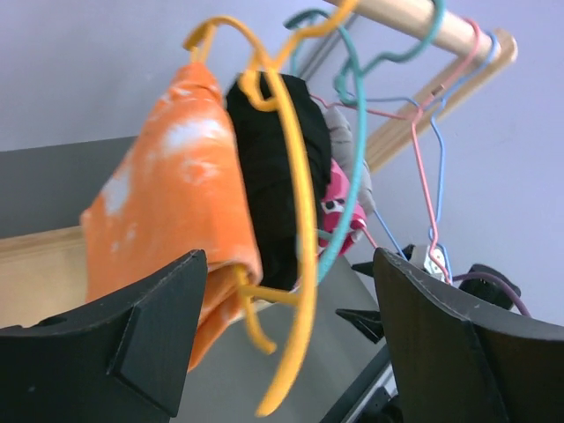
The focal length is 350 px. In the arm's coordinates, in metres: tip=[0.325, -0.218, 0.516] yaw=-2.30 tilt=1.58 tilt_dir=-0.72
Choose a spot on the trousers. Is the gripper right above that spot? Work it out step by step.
Trousers: pixel (167, 202)
Where the gripper would land: below the image
Gap right in the image ~ -0.043 m
Gap up in the image ~ 0.098 m
Image right, in the arm's axes = (cos(yaw), sin(yaw)) = (cos(-2.30), sin(-2.30)) = (-0.666, -0.746)
Image up, in the arm's axes = (-sin(yaw), cos(yaw)) = (0.746, -0.666)
Move = gap right * image right + gap up * image up = -0.043 * (-0.666, -0.746) + 0.098 * (0.746, -0.666) = (0.102, -0.033) m
Goal = tip + move = (0.325, -0.218) + (0.102, -0.033) = (0.427, -0.251) m
Distance to move = sqrt(0.102**2 + (-0.033)**2) = 0.107 m
Lined up (within 0.02 m)? 0.107 >= 0.02, so no
